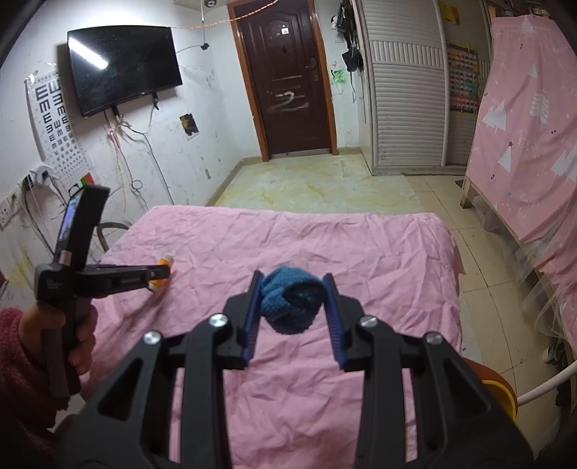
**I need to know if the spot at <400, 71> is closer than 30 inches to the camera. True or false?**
false

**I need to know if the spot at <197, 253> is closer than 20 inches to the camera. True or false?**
true

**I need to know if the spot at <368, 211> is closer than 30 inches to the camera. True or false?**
false

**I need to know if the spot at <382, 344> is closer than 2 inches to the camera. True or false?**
false

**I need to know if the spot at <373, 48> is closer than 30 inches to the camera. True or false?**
false

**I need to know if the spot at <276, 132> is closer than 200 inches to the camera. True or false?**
true

